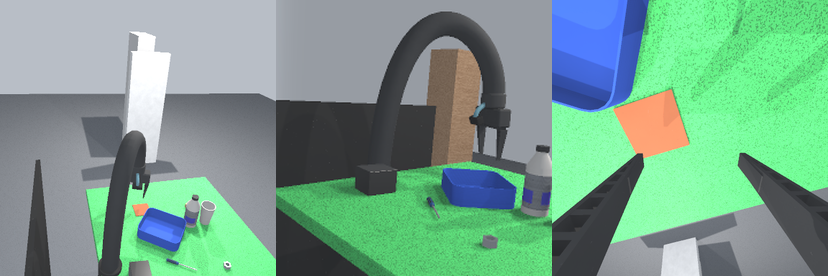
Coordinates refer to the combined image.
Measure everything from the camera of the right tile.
So how far away from us is the tile near column 653, row 124 in this picture, in centimeters?
approximately 17.6 cm
So how far away from us is point column 608, row 50 in this picture, in centimeters?
approximately 13.9 cm
So how far away from us is point column 819, row 60 in this picture, in centimeters?
approximately 16.6 cm
